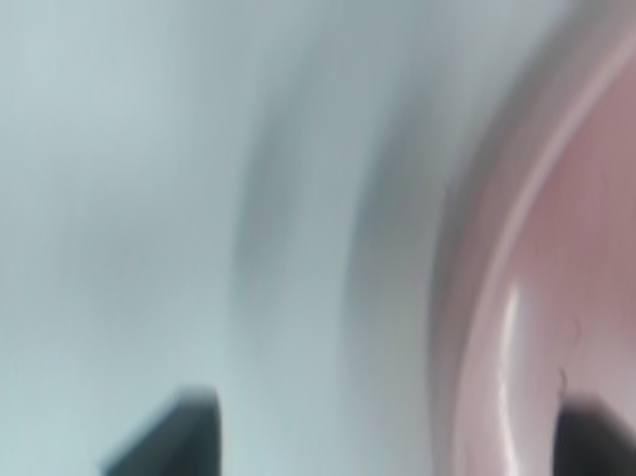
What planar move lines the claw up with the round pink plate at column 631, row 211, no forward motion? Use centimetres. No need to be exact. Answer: right: 5; up: 1
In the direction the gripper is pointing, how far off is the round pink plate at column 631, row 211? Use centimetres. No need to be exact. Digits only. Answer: 8
